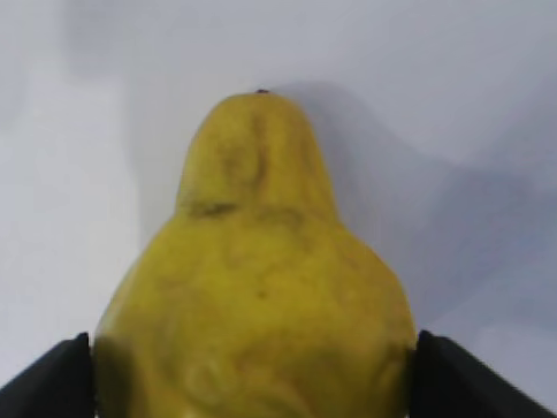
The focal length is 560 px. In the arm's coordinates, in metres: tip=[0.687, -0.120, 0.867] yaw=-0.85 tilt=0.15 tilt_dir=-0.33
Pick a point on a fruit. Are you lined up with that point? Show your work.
Fruit: at (254, 335)
Spot straight below the gripper: (251, 373)
Error right in the picture ≈ -0.002 m
Error up in the picture ≈ 0.019 m
Picture right, in the arm's axes = (cos(yaw), sin(yaw)) = (cos(-0.85), sin(-0.85)) = (0.660, -0.751)
Picture up, in the arm's axes = (-sin(yaw), cos(yaw)) = (0.751, 0.660)
Move = error right * picture right + error up * picture up = -0.002 * (0.660, -0.751) + 0.019 * (0.751, 0.660) = (0.013, 0.014) m
Target = tip + move = (0.687, -0.120) + (0.013, 0.014) = (0.700, -0.106) m
Distance to move = sqrt(0.013^2 + 0.014^2) = 0.019 m
Lined up (within 0.02 m)? 0.019 < 0.02, so yes
